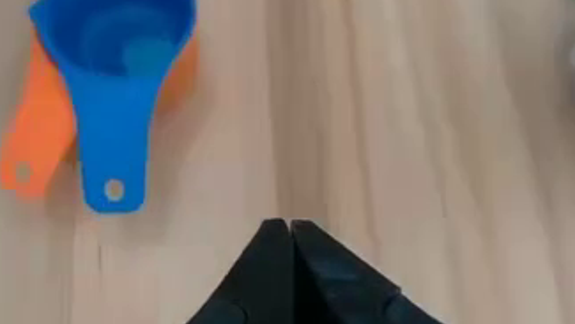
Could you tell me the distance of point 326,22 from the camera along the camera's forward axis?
0.356 metres

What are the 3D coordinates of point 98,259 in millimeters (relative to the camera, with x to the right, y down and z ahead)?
(-101, 52, 300)

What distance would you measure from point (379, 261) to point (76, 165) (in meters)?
0.174

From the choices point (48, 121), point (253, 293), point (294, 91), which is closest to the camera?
point (253, 293)

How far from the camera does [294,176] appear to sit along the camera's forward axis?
1.061 ft

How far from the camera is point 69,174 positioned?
312mm

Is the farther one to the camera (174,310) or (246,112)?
(246,112)

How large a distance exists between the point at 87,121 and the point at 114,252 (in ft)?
0.252

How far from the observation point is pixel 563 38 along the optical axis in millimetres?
365

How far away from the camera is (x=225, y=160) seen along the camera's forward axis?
323 mm

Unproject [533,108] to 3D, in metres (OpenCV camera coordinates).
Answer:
(0.142, -0.031, 0.348)

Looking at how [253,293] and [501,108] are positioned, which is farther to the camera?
[501,108]

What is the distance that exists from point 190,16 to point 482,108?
17.8cm

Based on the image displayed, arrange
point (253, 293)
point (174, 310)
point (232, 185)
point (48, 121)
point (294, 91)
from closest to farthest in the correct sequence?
point (253, 293)
point (48, 121)
point (174, 310)
point (232, 185)
point (294, 91)

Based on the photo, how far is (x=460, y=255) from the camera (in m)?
0.317

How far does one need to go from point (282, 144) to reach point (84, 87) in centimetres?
11.6

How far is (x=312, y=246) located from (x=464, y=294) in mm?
241

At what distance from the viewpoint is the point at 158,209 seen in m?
0.311

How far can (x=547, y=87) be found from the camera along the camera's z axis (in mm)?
353

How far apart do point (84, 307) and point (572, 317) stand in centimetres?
25.2

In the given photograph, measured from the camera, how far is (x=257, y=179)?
1.053 feet

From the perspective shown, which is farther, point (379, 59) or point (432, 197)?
point (379, 59)

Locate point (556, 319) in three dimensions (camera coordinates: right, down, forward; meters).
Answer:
(0.138, 0.081, 0.311)
